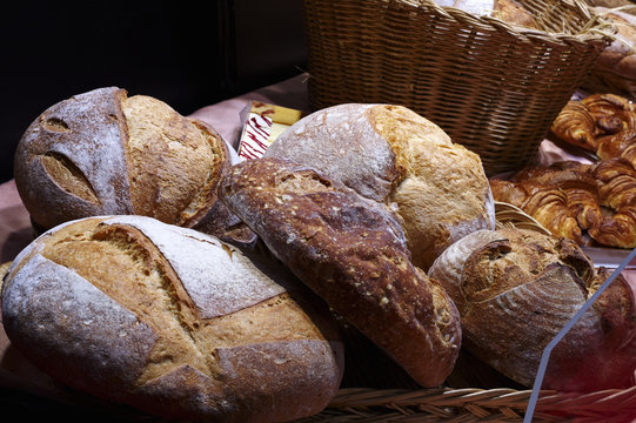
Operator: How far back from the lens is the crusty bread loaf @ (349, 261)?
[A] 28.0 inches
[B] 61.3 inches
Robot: [A]
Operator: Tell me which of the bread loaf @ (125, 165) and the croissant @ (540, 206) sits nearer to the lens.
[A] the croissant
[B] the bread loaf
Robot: [B]
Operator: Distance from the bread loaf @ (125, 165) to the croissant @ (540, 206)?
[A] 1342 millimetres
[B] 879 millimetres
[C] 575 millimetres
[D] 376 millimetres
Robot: [C]
